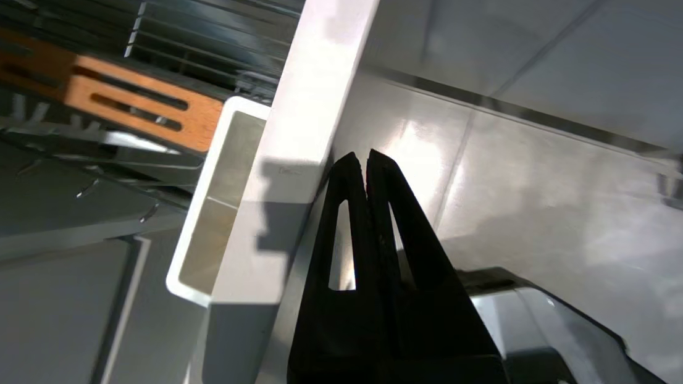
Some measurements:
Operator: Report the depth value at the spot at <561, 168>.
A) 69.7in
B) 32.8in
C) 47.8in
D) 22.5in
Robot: B
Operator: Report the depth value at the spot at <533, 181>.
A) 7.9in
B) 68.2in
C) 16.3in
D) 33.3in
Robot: D
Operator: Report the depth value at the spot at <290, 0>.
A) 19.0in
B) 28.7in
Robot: A
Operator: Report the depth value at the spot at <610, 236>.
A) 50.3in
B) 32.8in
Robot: B
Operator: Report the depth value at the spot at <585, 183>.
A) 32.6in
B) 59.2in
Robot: A
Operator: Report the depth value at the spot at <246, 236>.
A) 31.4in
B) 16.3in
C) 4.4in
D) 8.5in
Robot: C
